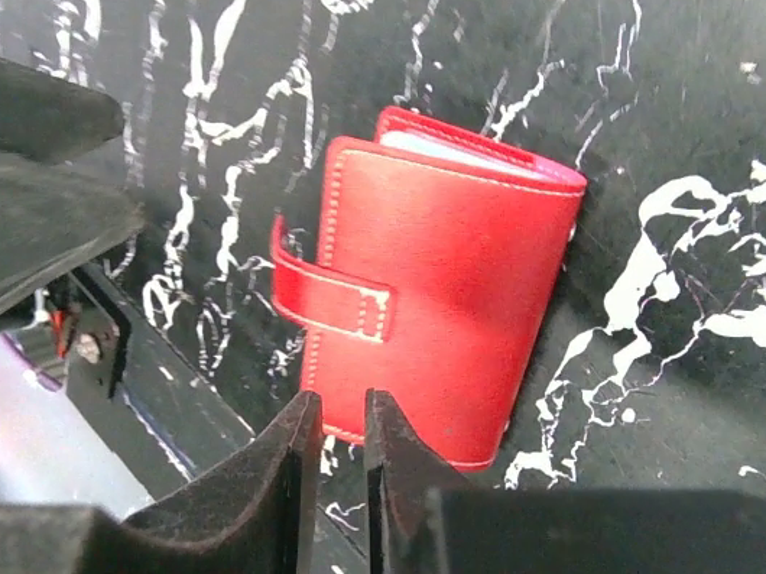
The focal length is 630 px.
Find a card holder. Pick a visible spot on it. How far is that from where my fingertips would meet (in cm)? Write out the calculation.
Where the fingertips would meet: pixel (339, 403), depth ≈ 14.9 cm
Card holder: pixel (415, 301), depth ≈ 19.3 cm
Ahead = object depth - fingertip depth = 19.3 - 14.9 = 4.4 cm
Right of the fingertips ≈ 2.1 cm
Down from the fingertips ≈ -2.6 cm
Straight-line distance = √(ahead² + right² + down²) = √(4.4² + 2.1² + (-2.6)²) = 5.5 cm
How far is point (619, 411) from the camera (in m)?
0.200
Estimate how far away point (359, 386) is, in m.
0.211
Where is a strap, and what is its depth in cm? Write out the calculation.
Location: (327, 300)
Edges: (271, 259), (386, 334)
Size in the image = √((386 - 271)² + (334 - 259)²) = 137 px
Actual size ≈ 4.5 cm
Depth = focal length · actual size / size in the image = 630 · 4.5 / 137 = 20.7 cm
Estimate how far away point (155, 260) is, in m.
0.341
